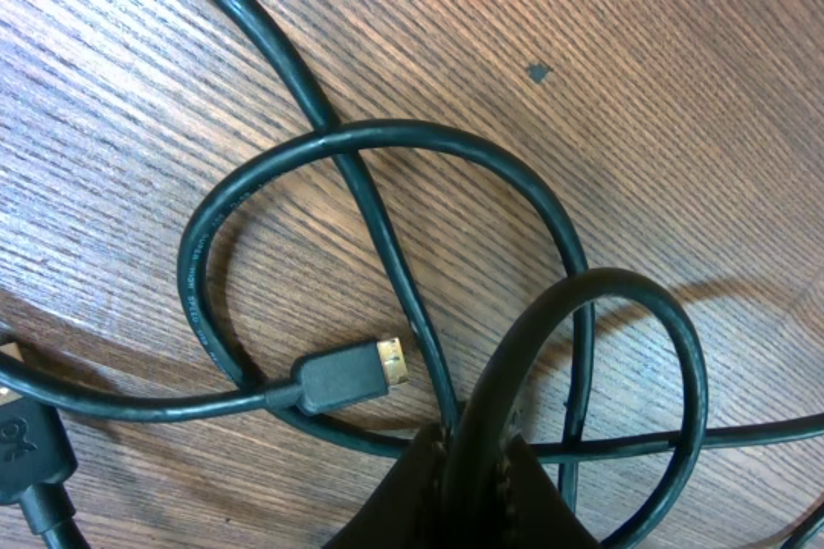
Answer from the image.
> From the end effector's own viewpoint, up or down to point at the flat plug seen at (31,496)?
Down.
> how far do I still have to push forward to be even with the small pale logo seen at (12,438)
0.3 inches.
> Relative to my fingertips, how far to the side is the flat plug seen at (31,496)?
Left 3.7 inches.
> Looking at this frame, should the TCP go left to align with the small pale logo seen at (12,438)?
Yes.
